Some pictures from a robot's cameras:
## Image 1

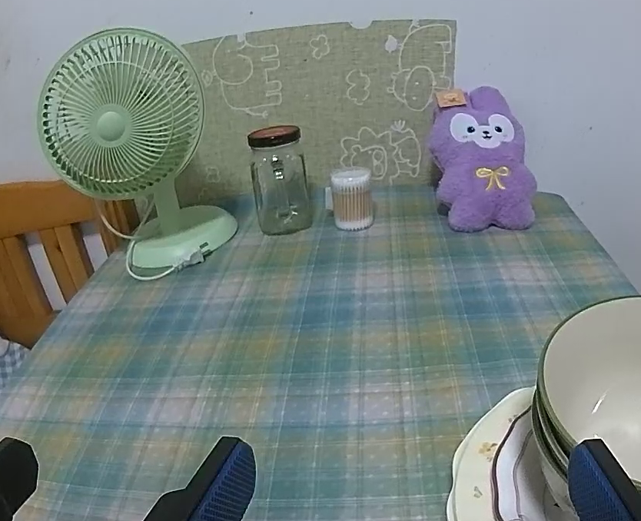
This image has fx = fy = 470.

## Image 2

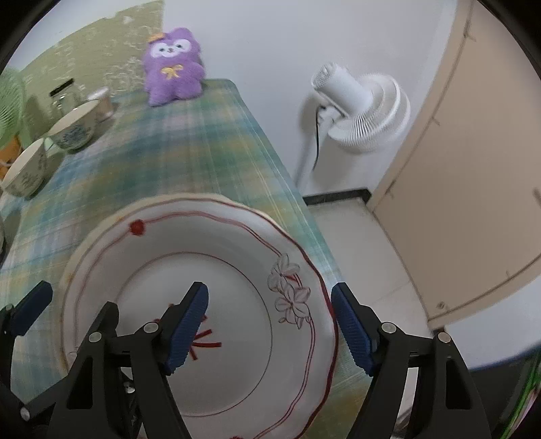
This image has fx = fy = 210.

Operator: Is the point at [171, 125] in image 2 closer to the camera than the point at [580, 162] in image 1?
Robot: yes
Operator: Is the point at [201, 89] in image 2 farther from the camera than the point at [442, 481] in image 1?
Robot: yes
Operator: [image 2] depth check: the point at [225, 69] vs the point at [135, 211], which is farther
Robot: the point at [225, 69]
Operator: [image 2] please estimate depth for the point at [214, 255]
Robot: approximately 13.9 cm
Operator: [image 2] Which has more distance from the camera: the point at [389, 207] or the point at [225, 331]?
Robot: the point at [389, 207]
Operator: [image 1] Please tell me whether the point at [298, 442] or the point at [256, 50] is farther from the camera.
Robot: the point at [256, 50]
